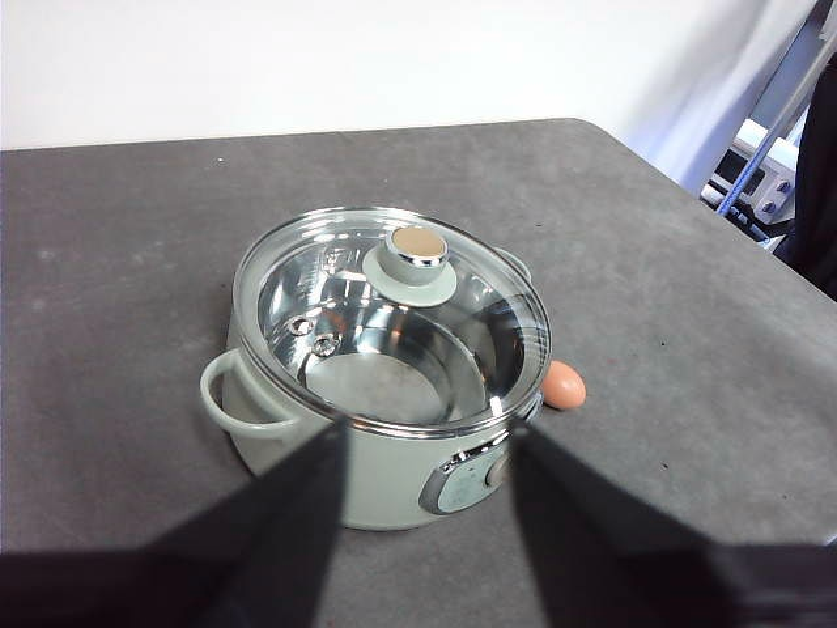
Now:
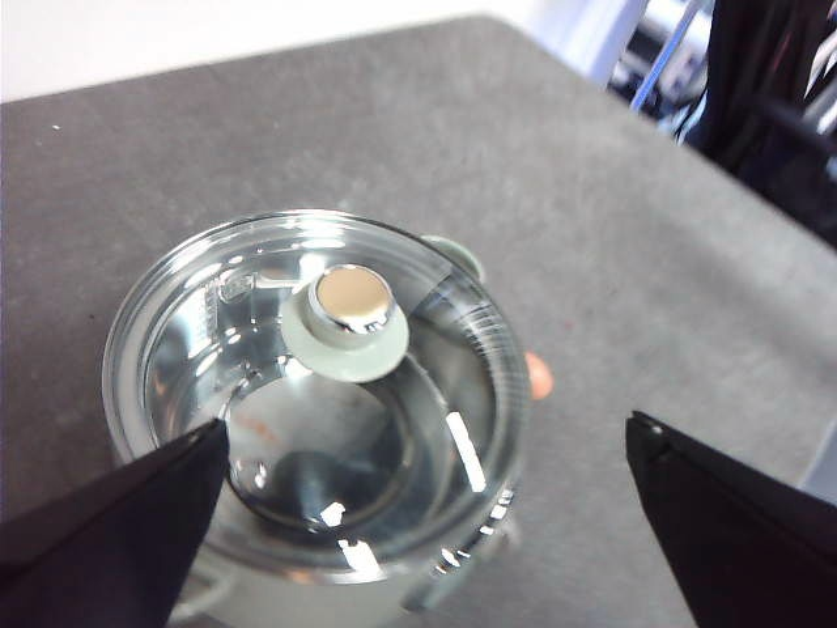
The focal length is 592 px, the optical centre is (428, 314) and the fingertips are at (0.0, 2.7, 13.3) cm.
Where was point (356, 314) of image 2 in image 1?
[418, 255]
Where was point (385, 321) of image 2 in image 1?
[438, 264]
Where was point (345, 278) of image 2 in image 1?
[415, 232]
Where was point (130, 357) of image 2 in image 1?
[256, 272]
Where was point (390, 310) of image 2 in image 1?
[443, 258]
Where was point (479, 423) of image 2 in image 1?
[504, 374]
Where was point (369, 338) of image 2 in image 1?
[425, 276]
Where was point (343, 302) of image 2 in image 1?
[410, 247]
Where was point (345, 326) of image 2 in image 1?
[408, 258]
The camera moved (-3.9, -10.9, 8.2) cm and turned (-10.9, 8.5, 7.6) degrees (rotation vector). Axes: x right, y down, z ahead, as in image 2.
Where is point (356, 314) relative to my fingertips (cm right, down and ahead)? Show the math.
Same point in image 1: (418, 255)
Lens distortion: small
With the camera's turn undone = (418, 255) rotated by (10.9, -8.5, -7.6) degrees = (311, 144)
Disparity in y = 144 - 314 = -170 px
Pixels from centre = 144 - 314 = -170 px
Depth = (focal length * move down - pixels from centre * move ahead) / disparity = (592 * (-10.9) - (-170) * 8.2) / (-170) = (-6452.8 - (-1394)) / (-170) = -5058.8 / (-170) = 29.8 cm
Right of the camera = (x - centre x) * depth / focal length = (356 - 428) * 29.8 / 592 = -3.6 cm
Down from the camera = (y - centre y) * depth / focal length = (314 - 314) * 29.8 / 592 = 0.0 cm
Offset = (right, down, depth) - fingertips = (-3.6, 0.0, 29.8) - (0.0, 2.7, 13.3) = (-3.6, -2.7, 16.5) cm
Would the fingertips close on that exact spot? no
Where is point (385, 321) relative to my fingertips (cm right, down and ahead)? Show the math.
Same point in image 1: (438, 264)
Lens distortion: small
With the camera's turn undone = (438, 264) rotated by (10.9, -8.5, -7.6) degrees = (334, 151)
Disparity in y = 151 - 321 = -170 px
Pixels from centre = 151 - 314 = -163 px
Depth = (focal length * move down - pixels from centre * move ahead) / disparity = (592 * (-10.9) - (-163) * 8.2) / (-170) = (-6452.8 - (-1336.6)) / (-170) = -5116.2 / (-170) = 30.1 cm
Right of the camera = (x - centre x) * depth / focal length = (385 - 428) * 30.1 / 592 = -2.2 cm
Down from the camera = (y - centre y) * depth / focal length = (321 - 314) * 30.1 / 592 = 0.4 cm
Offset = (right, down, depth) - fingertips = (-2.2, 0.4, 30.1) - (0.0, 2.7, 13.3) = (-2.2, -2.3, 16.8) cm
Would the fingertips close on that exact spot? no
